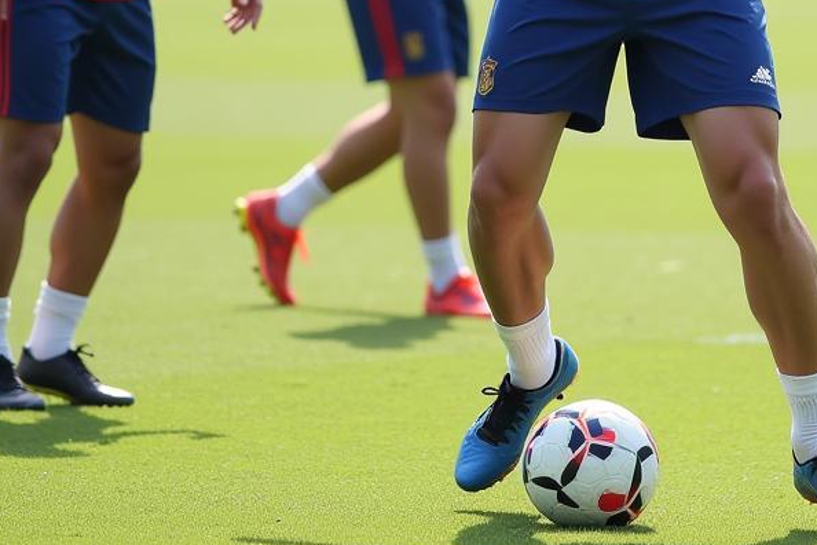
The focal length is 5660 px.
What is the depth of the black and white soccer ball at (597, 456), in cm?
1220.3
